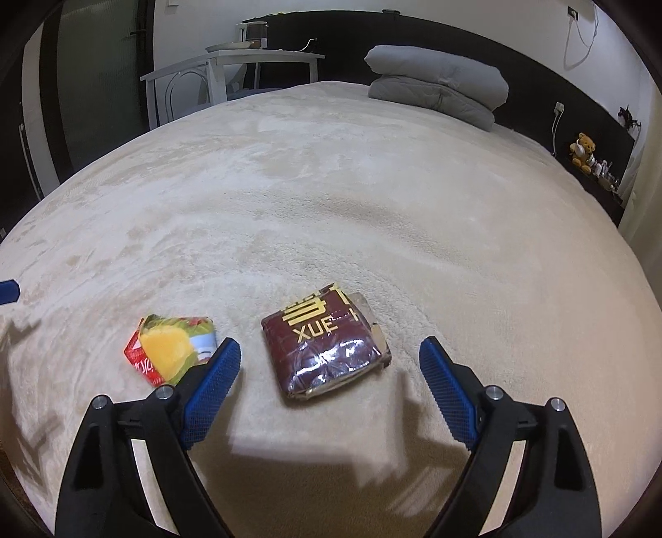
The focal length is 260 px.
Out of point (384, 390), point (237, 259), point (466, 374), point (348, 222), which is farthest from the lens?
point (348, 222)

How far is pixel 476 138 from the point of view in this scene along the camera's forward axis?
608 mm

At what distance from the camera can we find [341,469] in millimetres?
92

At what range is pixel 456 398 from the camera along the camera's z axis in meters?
0.07

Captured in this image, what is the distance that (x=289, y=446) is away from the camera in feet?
0.33

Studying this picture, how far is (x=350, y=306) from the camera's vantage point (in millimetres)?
136

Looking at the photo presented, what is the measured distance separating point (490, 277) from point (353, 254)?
0.383 feet

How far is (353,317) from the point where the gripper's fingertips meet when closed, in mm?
19

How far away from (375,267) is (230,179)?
19.2cm

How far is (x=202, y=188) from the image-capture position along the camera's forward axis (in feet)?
0.80

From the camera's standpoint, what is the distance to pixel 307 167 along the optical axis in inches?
11.05

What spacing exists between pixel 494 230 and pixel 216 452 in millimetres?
300

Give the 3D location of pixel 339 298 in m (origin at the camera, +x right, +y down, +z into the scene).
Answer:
(0.006, 0.013, 0.140)

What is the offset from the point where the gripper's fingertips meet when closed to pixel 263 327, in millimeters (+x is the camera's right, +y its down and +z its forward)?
(-36, -7, 7)

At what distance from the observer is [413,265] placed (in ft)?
0.60

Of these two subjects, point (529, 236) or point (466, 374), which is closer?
point (466, 374)

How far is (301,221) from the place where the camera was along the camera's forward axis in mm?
212

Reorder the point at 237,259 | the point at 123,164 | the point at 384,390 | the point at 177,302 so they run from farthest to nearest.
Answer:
the point at 123,164
the point at 237,259
the point at 177,302
the point at 384,390

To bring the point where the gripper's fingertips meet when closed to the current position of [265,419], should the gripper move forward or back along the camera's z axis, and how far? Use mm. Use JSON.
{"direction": "back", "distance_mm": 21}

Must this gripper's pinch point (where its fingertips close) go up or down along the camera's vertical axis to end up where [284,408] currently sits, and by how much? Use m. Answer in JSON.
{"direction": "down", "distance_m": 0.030}

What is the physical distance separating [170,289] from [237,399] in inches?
3.81

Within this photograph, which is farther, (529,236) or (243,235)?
(529,236)

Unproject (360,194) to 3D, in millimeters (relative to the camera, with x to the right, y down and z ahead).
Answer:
(32, -79, 242)

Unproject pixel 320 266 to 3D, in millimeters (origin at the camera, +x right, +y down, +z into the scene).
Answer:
(-5, -6, 180)

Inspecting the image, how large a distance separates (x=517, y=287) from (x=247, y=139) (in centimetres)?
42.5

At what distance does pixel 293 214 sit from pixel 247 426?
0.559 feet
